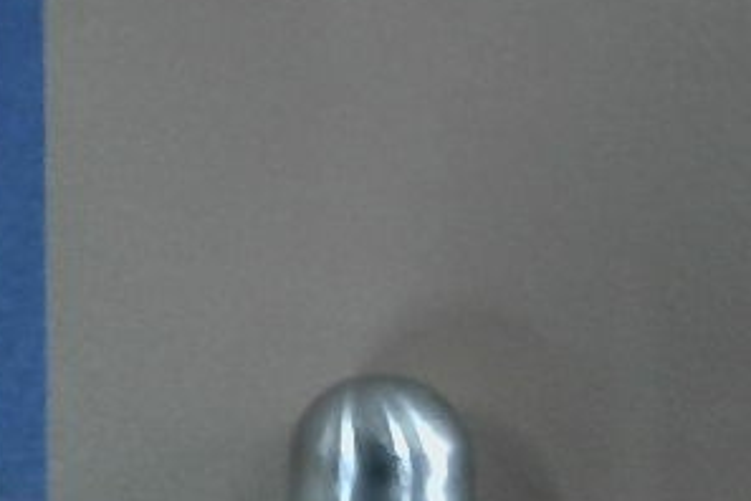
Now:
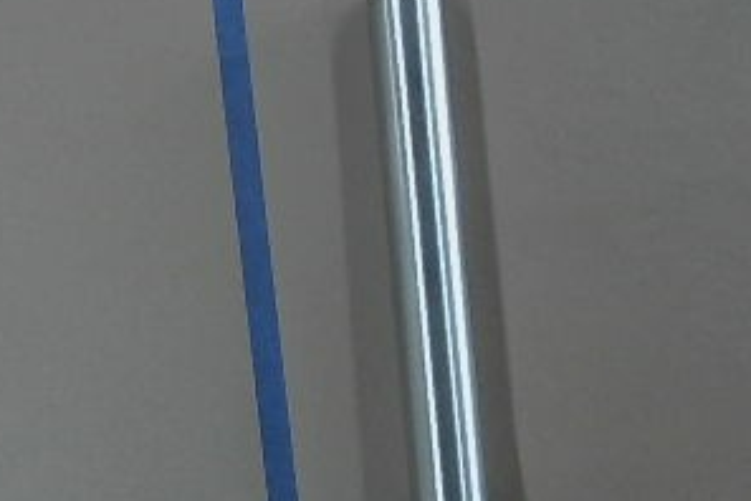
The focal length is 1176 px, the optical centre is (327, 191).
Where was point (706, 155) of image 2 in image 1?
out of view
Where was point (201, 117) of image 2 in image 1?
out of view
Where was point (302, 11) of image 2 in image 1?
[171, 432]
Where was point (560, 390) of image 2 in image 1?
out of view
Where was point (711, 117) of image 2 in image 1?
out of view
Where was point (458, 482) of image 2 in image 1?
out of view
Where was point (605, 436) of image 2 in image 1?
out of view
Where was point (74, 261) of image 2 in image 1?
out of view
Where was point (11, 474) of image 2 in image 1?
out of view
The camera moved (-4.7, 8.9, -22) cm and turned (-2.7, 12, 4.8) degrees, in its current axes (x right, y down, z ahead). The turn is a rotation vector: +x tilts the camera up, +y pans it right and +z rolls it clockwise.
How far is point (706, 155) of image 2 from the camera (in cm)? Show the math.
Same point in image 1: out of view, so can't triangulate
Depth ≈ 38.9 cm
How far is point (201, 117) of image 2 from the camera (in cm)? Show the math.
Same point in image 1: out of view, so can't triangulate
Depth ≈ 38.3 cm
